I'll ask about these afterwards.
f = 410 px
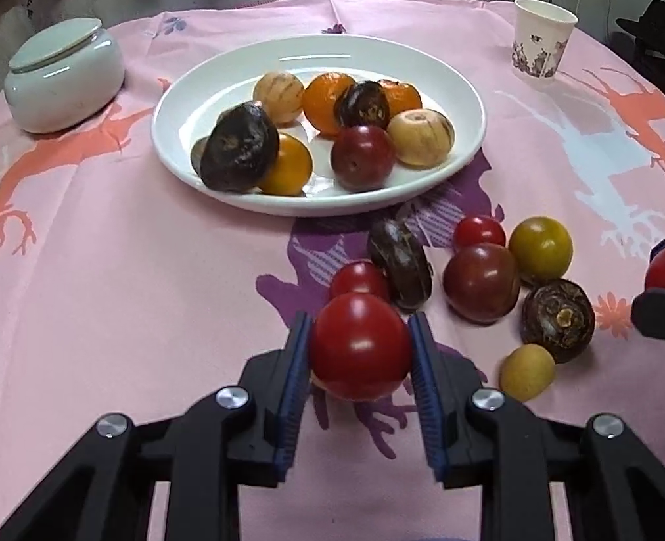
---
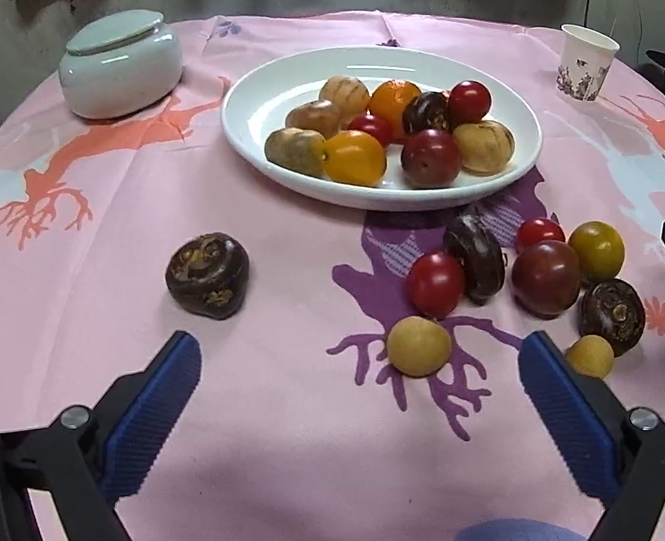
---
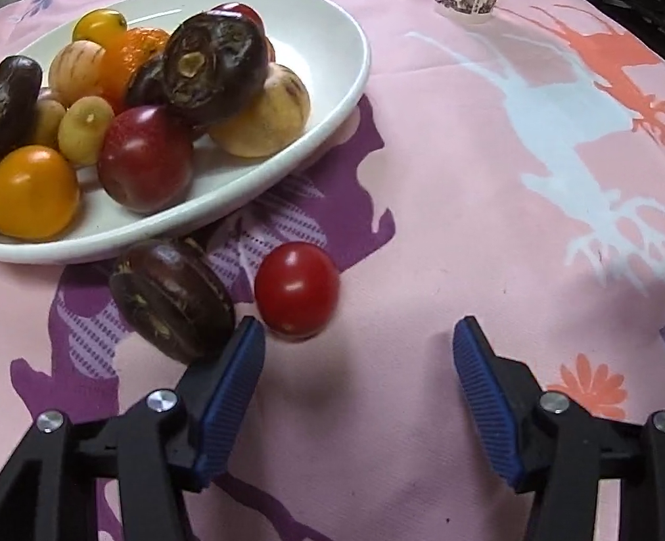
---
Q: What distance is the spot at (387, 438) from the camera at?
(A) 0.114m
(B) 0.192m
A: (A)
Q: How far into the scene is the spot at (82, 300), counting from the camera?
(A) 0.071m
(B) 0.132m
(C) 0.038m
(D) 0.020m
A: (B)
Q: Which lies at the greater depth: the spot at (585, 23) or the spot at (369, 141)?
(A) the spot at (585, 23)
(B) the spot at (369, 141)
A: (A)
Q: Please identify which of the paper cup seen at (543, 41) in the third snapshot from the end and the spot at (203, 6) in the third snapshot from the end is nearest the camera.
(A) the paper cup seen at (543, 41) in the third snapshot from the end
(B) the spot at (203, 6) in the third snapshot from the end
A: (A)
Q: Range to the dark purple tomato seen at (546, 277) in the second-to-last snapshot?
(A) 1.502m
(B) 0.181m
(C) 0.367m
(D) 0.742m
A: (B)
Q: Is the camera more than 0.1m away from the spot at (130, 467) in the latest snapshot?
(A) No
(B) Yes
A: (A)
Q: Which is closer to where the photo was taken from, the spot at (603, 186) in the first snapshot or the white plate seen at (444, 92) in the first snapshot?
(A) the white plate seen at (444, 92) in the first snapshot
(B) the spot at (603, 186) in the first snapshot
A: (B)
